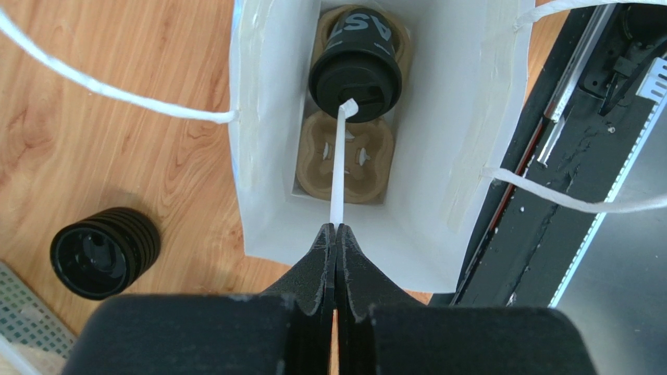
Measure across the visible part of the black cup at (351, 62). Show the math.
Physical size ≈ 8.0 cm
Edges: (325, 48), (401, 89)
Apparent size = √((401 - 325)² + (89 - 48)²) = 86 px
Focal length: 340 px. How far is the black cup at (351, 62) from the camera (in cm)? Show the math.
Distance = focal length × physical size / apparent size = 340 × 8.0 / 86 = 31.6 cm
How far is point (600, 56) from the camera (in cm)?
41.7
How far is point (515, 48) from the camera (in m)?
0.167
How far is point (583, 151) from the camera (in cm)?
43.6
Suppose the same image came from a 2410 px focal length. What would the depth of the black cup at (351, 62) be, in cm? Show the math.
Distance = focal length × physical size / apparent size = 2410 × 8.0 / 86 = 224.2 cm
